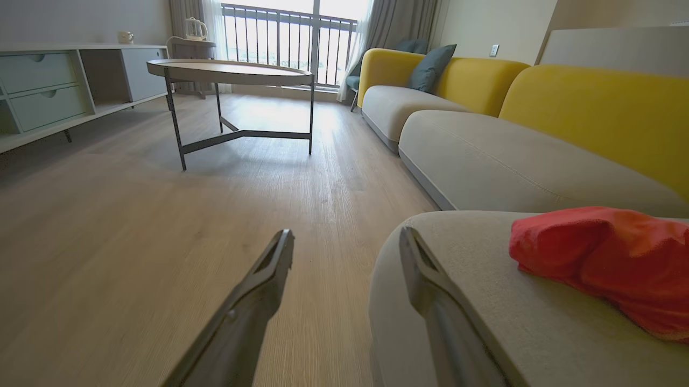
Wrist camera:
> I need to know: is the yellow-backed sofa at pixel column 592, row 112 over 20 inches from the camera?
yes
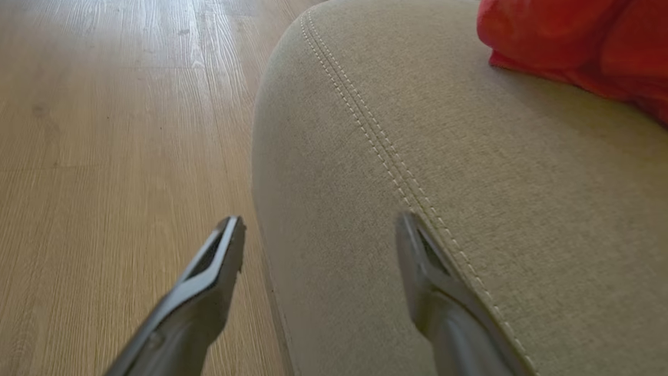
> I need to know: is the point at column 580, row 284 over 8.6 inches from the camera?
no
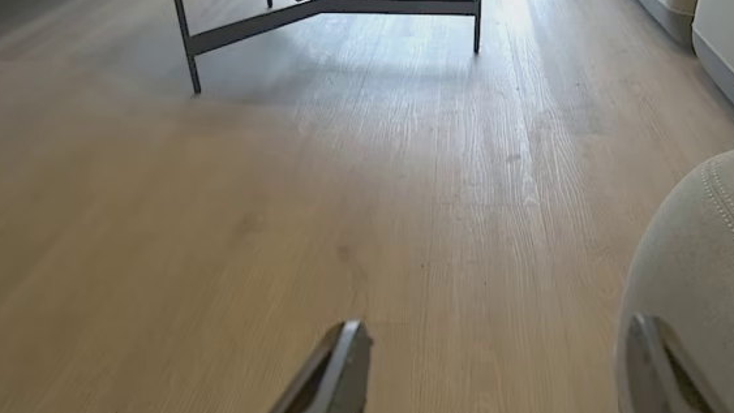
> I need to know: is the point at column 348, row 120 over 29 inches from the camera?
yes
